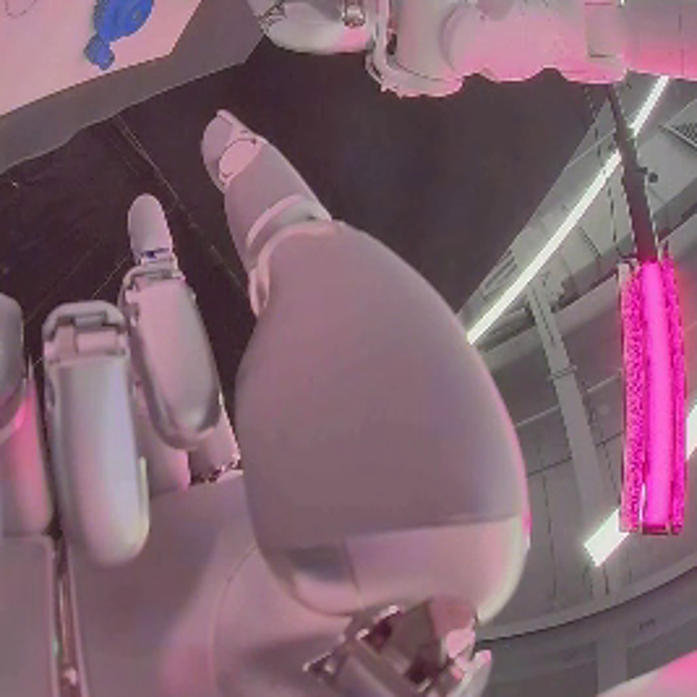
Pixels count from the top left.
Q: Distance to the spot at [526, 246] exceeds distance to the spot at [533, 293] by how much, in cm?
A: 65.6 cm
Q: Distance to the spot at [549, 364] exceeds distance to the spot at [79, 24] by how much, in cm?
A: 225.0 cm
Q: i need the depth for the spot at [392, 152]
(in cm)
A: 104.2 cm
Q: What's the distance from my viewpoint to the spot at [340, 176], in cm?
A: 102.6 cm
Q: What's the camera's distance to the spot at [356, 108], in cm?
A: 93.9 cm
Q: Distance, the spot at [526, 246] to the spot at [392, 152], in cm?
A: 268.4 cm
